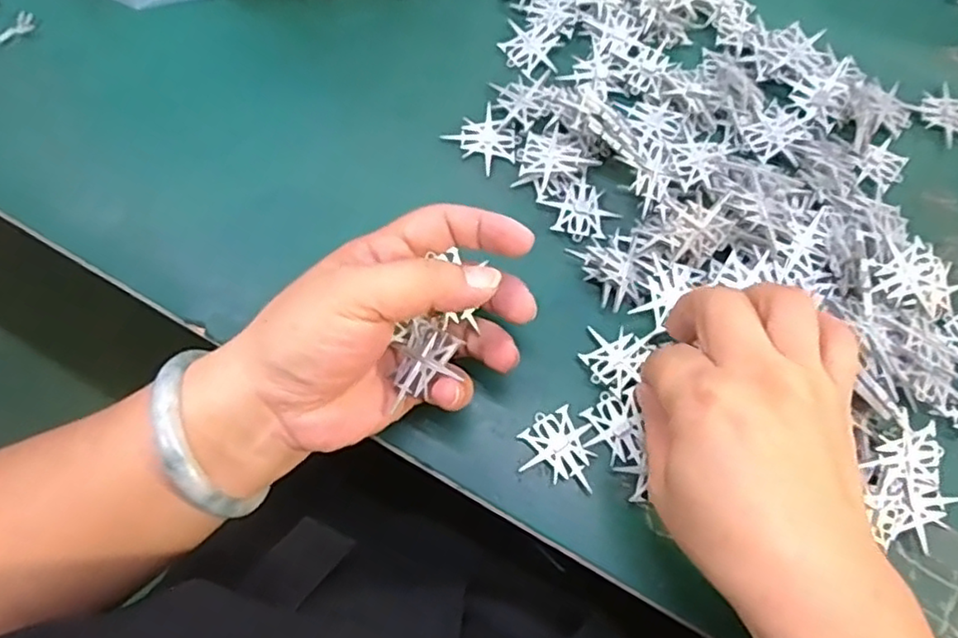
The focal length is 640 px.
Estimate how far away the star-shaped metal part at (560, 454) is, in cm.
29.7
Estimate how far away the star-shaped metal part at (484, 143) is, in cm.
34.3
